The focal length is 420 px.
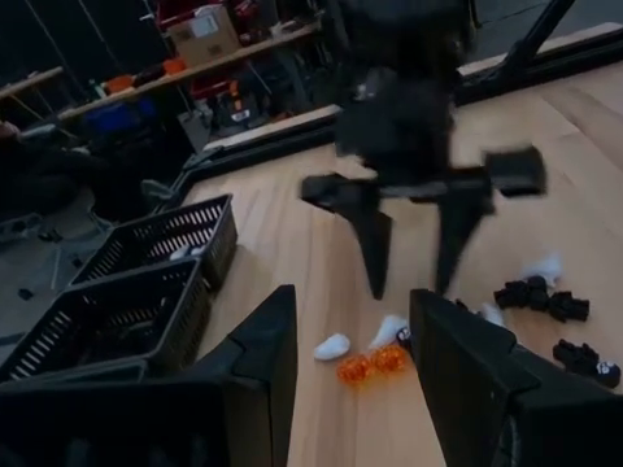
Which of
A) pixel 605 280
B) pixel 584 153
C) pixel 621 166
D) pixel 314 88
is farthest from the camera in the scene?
pixel 314 88

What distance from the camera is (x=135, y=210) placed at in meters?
2.666

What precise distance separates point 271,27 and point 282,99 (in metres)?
0.420

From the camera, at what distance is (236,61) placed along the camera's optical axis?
97.53 inches

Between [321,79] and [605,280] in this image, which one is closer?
[605,280]

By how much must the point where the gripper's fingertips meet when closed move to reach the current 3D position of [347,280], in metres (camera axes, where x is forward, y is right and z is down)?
(0.249, 0.014, 0.020)

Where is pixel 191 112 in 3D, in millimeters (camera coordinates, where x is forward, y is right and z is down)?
(3091, -862, -875)

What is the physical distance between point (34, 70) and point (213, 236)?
4269 millimetres

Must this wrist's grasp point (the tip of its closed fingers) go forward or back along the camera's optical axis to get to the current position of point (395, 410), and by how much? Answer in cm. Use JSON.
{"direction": "forward", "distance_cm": 13.6}

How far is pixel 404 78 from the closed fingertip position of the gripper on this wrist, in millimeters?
182

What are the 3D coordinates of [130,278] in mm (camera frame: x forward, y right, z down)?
(391, -164, 41)

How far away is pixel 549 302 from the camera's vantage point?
0.841ft

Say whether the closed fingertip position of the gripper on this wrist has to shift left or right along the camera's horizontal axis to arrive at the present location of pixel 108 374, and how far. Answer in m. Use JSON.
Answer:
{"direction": "left", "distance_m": 0.152}

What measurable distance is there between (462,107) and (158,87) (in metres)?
2.451

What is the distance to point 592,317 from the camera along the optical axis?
0.810 ft

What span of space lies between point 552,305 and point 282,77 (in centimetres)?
275.8

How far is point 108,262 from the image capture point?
0.465 metres

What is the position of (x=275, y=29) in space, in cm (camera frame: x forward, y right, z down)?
(257.2, -21.5, -124.2)

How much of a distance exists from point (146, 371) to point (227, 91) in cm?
241.5

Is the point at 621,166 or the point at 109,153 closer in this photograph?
the point at 621,166

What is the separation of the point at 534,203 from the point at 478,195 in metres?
0.127

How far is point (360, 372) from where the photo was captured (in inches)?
10.78

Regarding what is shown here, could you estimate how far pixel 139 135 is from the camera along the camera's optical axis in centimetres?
281.8

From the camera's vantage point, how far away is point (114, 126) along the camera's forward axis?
290.7cm

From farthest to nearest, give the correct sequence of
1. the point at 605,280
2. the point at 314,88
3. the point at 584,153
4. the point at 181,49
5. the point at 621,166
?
1. the point at 314,88
2. the point at 181,49
3. the point at 584,153
4. the point at 621,166
5. the point at 605,280

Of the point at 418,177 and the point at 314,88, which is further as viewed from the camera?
the point at 314,88

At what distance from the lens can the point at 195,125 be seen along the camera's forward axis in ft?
10.237
